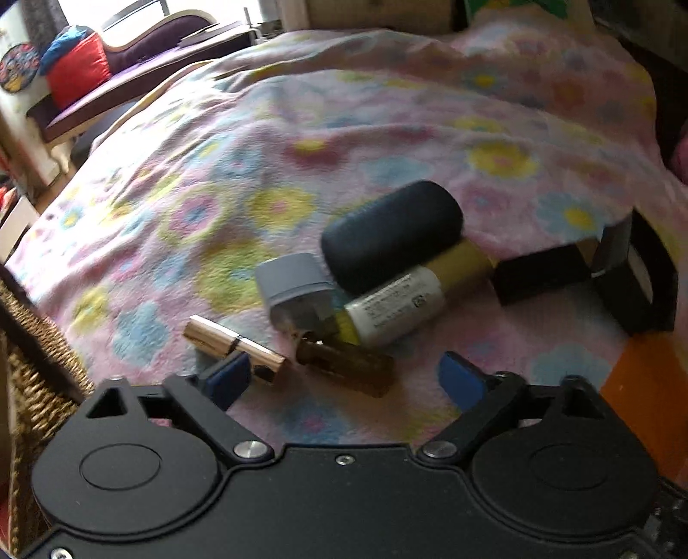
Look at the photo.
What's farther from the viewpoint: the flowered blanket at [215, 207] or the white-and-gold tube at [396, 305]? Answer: It's the flowered blanket.
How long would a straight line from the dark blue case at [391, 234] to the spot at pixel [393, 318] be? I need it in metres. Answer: Somewhere around 0.048 m.
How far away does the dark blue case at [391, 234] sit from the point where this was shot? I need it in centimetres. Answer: Approximately 17.7 cm.
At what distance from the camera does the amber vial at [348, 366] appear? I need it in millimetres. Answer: Looks like 158 mm.
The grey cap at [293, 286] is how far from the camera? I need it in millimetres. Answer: Maybe 164 mm.
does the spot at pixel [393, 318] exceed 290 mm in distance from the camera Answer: no
